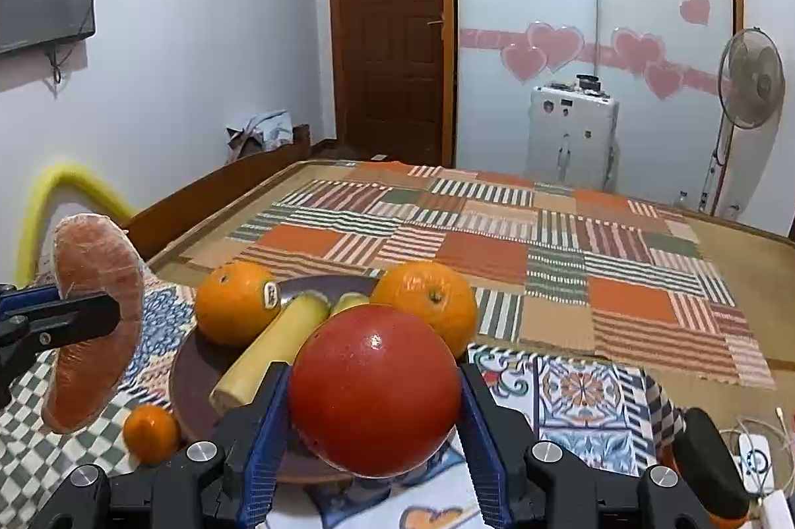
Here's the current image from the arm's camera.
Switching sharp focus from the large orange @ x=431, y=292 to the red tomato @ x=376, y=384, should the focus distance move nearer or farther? nearer
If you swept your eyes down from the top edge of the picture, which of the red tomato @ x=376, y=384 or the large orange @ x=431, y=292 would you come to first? the large orange
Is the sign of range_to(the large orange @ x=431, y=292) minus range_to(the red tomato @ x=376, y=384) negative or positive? positive
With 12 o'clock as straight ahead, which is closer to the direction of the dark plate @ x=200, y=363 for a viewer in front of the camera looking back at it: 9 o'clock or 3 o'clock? 3 o'clock
